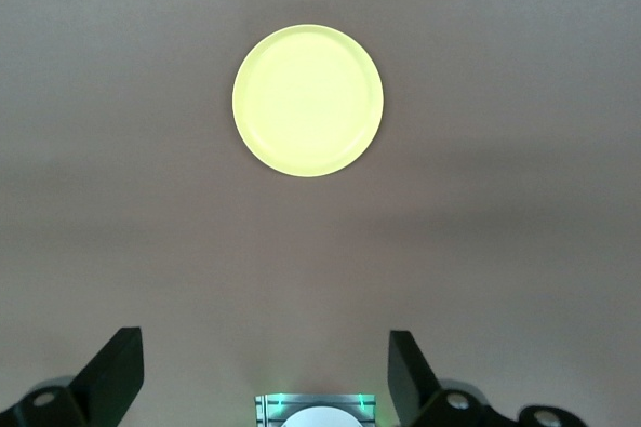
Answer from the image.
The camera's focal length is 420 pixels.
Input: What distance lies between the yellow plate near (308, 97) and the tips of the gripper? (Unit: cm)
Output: 39.7
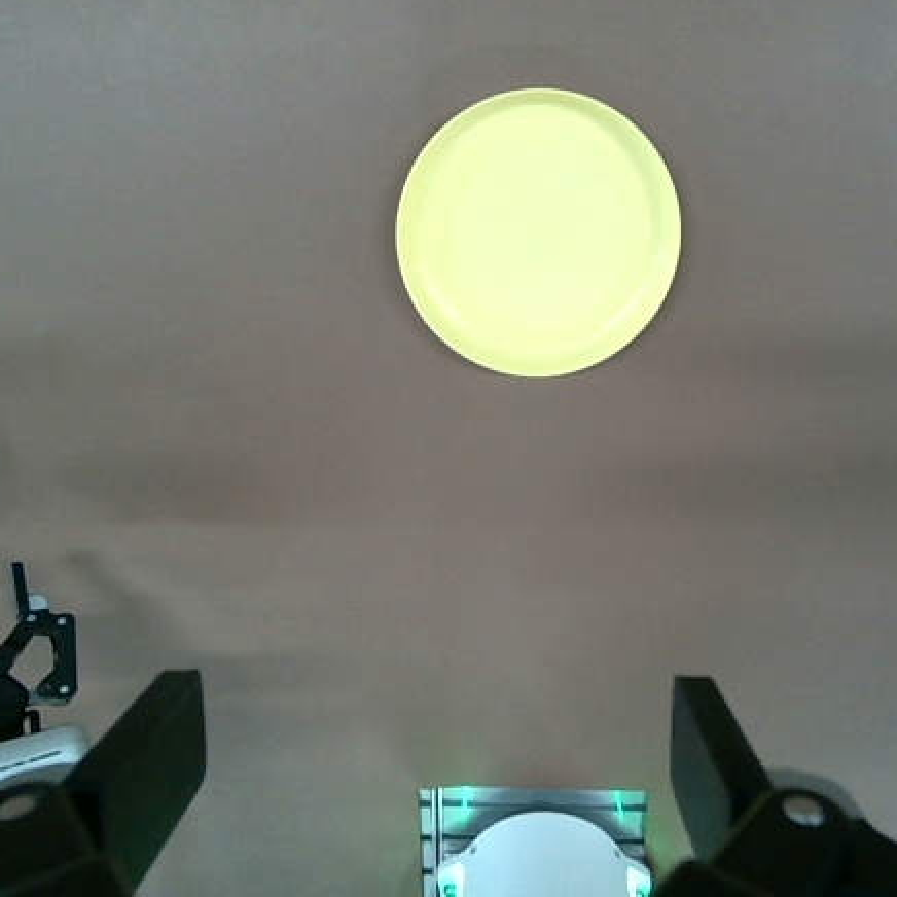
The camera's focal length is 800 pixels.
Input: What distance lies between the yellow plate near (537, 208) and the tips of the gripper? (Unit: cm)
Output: 40.7
